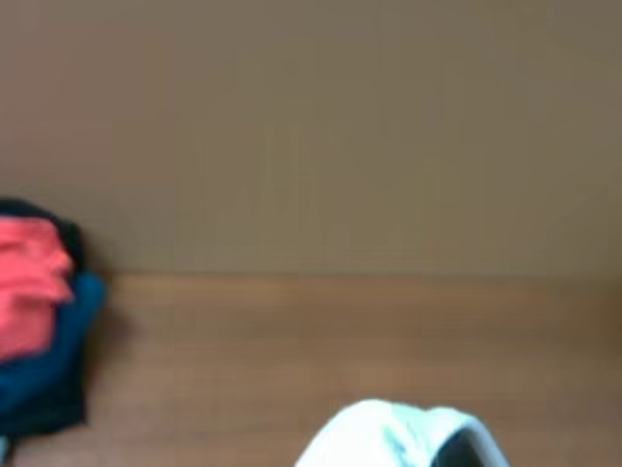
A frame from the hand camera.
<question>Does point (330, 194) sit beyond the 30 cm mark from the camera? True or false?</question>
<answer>True.</answer>
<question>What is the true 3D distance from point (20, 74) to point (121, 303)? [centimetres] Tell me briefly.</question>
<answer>I get 29.7 cm.</answer>
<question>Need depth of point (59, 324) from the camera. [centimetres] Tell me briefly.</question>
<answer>I'd say 67.9 cm.</answer>
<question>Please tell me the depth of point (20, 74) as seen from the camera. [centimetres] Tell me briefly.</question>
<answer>It's about 64.1 cm away.</answer>
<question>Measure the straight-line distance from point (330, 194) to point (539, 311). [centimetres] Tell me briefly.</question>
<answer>About 35.9 cm, straight-line.</answer>
